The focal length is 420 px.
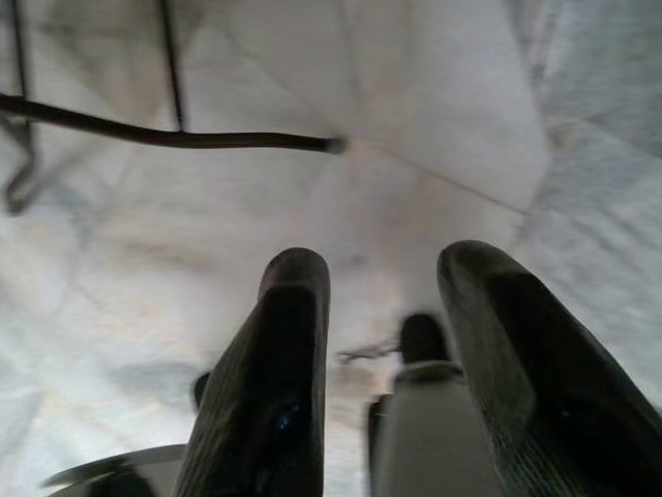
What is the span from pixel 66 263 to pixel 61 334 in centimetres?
12.7

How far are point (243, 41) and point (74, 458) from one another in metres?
0.804

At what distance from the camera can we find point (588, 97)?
0.621m

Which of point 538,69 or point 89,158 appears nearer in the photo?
point 538,69

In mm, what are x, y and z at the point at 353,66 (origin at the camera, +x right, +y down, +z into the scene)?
(36, -296, 690)

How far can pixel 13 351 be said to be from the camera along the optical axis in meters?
0.756

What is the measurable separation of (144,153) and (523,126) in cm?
65.5

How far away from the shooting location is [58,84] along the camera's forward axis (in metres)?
0.839

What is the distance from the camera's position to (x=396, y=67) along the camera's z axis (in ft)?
2.205

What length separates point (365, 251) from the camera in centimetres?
65.5

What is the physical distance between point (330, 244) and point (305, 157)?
14.9 cm

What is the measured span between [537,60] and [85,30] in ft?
2.827

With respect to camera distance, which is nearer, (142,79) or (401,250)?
(401,250)

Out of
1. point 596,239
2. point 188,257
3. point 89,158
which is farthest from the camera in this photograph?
point 89,158

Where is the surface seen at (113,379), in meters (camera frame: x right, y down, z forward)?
(-0.375, 0.230, 0.713)

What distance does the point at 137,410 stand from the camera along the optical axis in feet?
2.300

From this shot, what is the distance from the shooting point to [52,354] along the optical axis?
0.740 metres

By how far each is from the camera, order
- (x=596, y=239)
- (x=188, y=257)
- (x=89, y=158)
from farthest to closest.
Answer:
(x=89, y=158)
(x=188, y=257)
(x=596, y=239)

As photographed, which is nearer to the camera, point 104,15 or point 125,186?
point 125,186

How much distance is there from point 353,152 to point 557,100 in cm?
31.8

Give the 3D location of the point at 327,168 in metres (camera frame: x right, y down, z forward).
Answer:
(-0.007, -0.124, 0.674)

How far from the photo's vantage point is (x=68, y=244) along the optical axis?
758 millimetres

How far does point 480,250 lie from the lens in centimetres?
9.5
